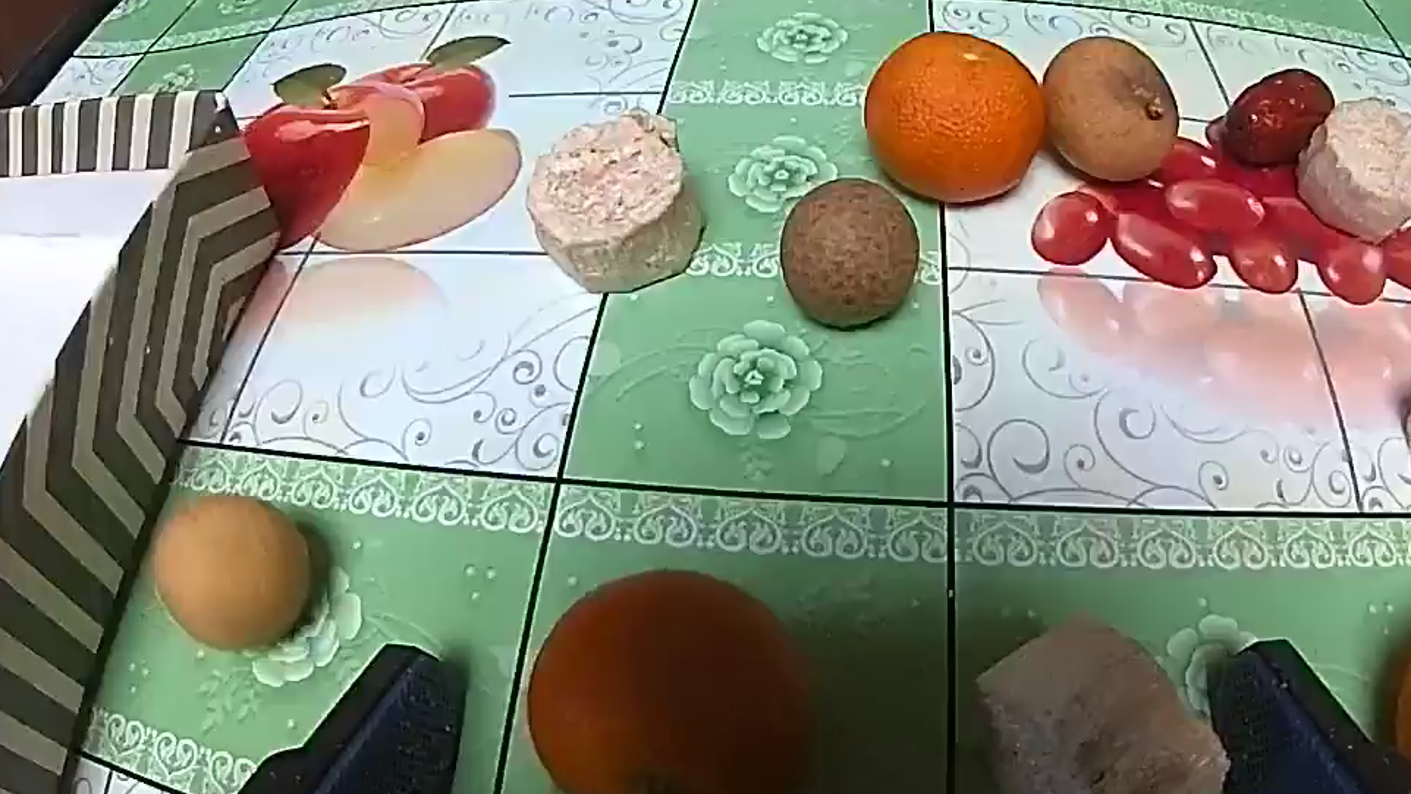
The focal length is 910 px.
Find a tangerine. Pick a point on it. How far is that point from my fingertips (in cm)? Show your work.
Where the fingertips would meet: at (833, 626), depth ≈ 13.1 cm
Tangerine: at (954, 115), depth ≈ 14.8 cm
Forward = object depth - fingertip depth = 14.8 - 13.1 = 1.7 cm
Right of the fingertips ≈ 2.0 cm
Down from the fingertips ≈ -8.1 cm
Total distance = √(forward² + right² + down²) = √(1.7² + 2.0² + (-8.1)²) = 8.5 cm
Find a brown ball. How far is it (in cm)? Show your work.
Pixel: (851, 254)
Opposite edges: (835, 181), (864, 325)
Span in the image = √((864 - 835)² + (325 - 181)²) = 147 px
True span ≈ 2.3 cm
Distance from the camera = focal length · true span / span in the image = 910 · 2.3 / 147 = 14.2 cm
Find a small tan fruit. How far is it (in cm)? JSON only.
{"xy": [231, 570], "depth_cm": 10.3}
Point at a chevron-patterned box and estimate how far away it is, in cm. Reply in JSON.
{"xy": [132, 369], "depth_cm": 11.7}
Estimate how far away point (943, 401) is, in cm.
13.9
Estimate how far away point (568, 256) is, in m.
0.141
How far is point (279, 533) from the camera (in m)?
0.110
